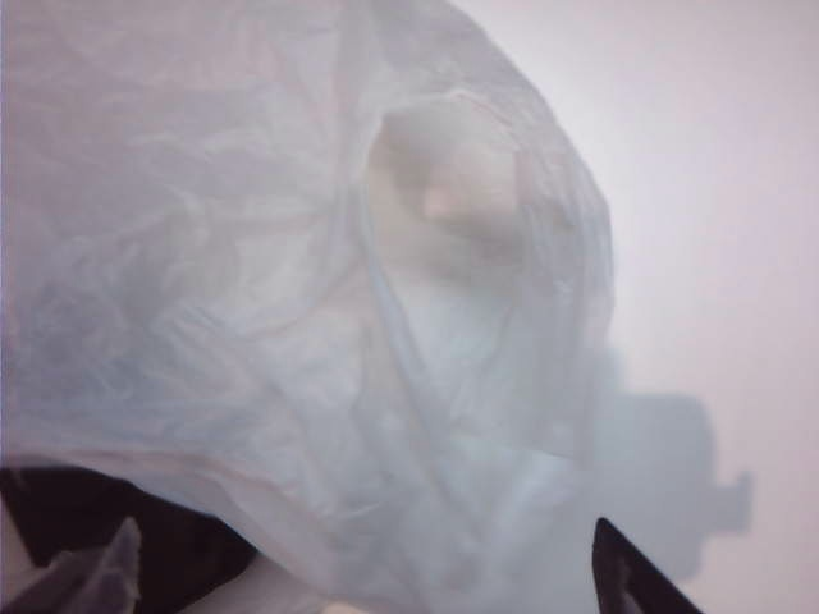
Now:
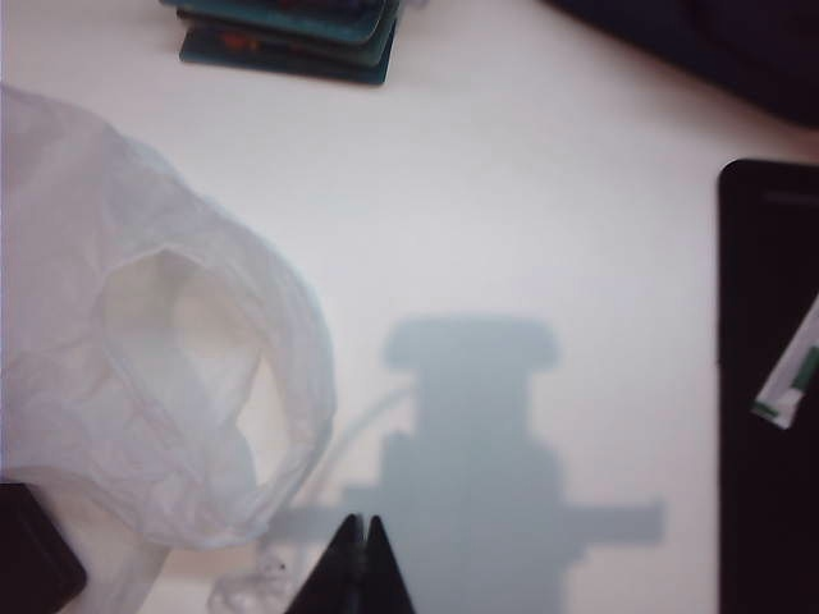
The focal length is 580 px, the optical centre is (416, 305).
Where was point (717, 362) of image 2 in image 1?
out of view
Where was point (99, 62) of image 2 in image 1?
out of view
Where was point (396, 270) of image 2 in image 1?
[736, 186]
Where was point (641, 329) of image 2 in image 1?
out of view
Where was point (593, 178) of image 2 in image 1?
out of view
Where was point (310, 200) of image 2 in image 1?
[616, 57]
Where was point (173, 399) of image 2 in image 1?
[388, 320]
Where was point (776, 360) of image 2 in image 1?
out of view
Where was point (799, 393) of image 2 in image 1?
out of view
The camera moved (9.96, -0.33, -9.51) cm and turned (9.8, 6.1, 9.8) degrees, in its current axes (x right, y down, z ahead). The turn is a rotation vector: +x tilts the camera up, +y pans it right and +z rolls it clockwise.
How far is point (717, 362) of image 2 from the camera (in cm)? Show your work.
In image 1: out of view, so can't triangulate
Depth: about 31.0 cm
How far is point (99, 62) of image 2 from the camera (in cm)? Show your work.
In image 1: out of view, so can't triangulate
Depth: about 36.5 cm
